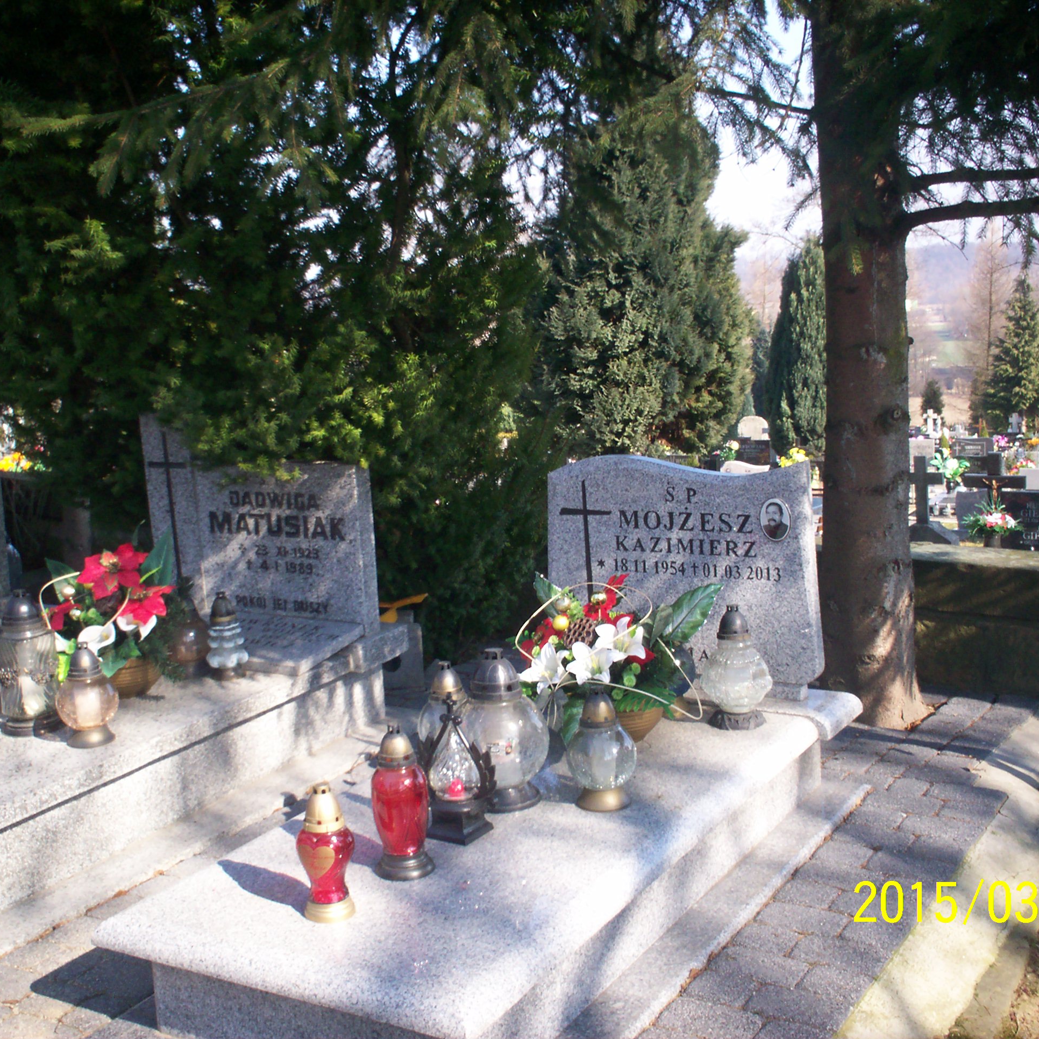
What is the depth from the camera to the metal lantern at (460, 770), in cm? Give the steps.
Edge pixels: (451, 696), (453, 843)
Physical size across the line of sight ≈ 32.8 cm
Size in pixels = √((453 − 451)² + (843 − 696)²) = 147 px
Focal length ≈ 1440 px
Distance from the camera = focal length × physical size / size in pixels = 1440 × 32.8 / 147 = 321.3 cm
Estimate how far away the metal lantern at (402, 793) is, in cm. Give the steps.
Edge pixels: (394, 725), (406, 880)
Physical size across the line of sight ≈ 32.6 cm
Size in pixels = √((406 − 394)² + (880 − 725)²) = 155 px
Distance from the camera = focal length × physical size / size in pixels = 1440 × 32.6 / 155 = 302.9 cm
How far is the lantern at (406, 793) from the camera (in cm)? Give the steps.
Edge pixels: (395, 725), (405, 880)
Physical size across the line of sight ≈ 32.5 cm
Size in pixels = √((405 − 395)² + (880 − 725)²) = 155 px
Distance from the camera = focal length × physical size / size in pixels = 1440 × 32.5 / 155 = 301.9 cm
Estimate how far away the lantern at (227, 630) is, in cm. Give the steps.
Edge pixels: (217, 591), (238, 677)
Physical size across the line of sight ≈ 26.9 cm
Size in pixels = √((238 − 217)² + (677 − 591)²) = 89 px
Distance from the camera = focal length × physical size / size in pixels = 1440 × 26.9 / 89 = 435.2 cm
